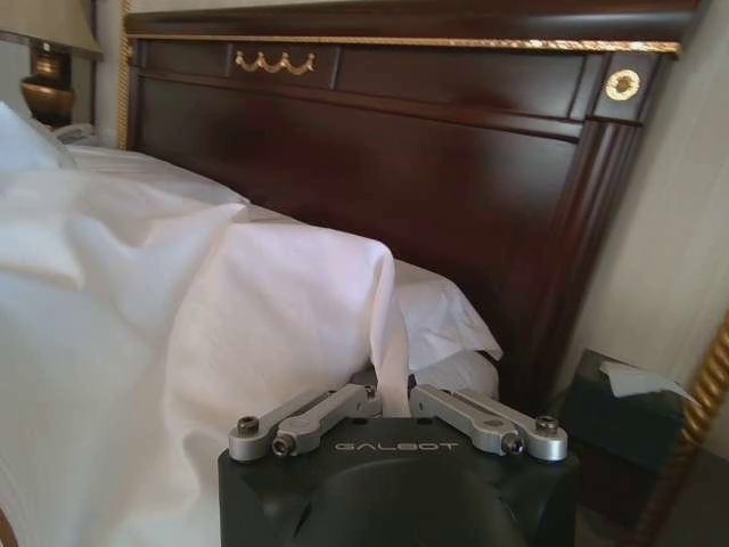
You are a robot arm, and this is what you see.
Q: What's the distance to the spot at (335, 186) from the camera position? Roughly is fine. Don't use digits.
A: one thousand one hundred thirty-two millimetres
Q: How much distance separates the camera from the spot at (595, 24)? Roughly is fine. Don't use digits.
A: six hundred eighty-five millimetres
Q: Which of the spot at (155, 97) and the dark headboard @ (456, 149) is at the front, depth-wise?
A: the dark headboard @ (456, 149)
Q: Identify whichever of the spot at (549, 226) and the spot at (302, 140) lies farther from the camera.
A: the spot at (302, 140)
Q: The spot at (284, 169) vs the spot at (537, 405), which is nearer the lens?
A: the spot at (537, 405)
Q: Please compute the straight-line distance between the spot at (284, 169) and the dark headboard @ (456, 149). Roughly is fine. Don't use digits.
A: five hundred forty-three millimetres
